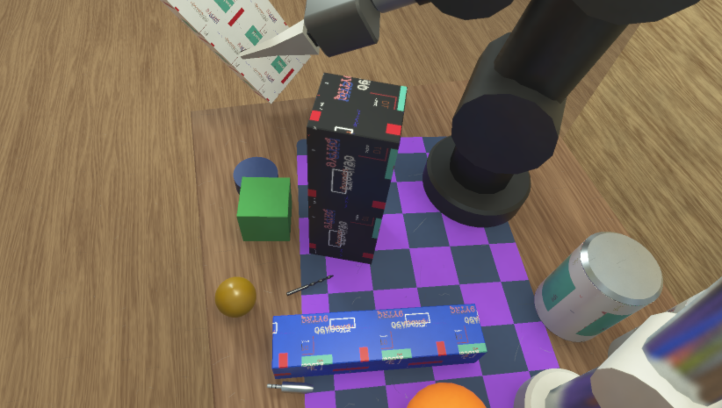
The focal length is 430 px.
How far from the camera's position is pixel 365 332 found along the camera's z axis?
0.400 meters

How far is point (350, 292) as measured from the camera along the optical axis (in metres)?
0.464

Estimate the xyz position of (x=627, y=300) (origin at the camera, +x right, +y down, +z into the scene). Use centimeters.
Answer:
(22.7, 8.2, 36.6)

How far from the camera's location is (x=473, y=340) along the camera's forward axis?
0.405 meters

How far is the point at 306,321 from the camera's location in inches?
15.79

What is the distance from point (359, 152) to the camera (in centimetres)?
33.6

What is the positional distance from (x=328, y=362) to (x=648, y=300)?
0.925 feet

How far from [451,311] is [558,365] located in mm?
130

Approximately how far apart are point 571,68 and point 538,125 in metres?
0.054

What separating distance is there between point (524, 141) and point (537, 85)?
0.178 feet

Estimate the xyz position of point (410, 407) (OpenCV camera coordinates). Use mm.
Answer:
(41, 170, 360)

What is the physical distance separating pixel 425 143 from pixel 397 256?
18.5 cm

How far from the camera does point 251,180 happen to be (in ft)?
1.554

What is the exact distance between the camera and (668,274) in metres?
0.733

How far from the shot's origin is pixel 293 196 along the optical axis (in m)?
0.530

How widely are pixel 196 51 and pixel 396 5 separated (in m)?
1.386

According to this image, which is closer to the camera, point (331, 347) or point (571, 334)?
point (331, 347)

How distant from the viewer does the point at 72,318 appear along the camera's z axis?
3.338 feet

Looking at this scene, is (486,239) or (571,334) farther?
(486,239)

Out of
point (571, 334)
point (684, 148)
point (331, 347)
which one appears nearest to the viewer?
point (331, 347)

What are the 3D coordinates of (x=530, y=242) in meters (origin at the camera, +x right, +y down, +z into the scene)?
(0.205, 0.047, 0.521)

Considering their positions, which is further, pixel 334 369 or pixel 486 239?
pixel 486 239

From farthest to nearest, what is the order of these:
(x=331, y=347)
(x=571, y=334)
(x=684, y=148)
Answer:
(x=684, y=148), (x=571, y=334), (x=331, y=347)
